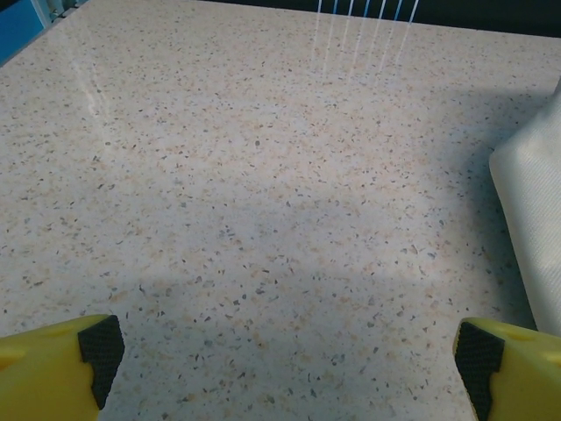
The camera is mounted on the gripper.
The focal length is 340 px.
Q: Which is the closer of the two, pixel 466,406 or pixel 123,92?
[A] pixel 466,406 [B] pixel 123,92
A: [A]
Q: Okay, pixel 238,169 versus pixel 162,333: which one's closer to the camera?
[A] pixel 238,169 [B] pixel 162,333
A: [B]
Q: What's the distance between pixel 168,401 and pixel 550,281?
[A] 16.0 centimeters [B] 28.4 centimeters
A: [A]
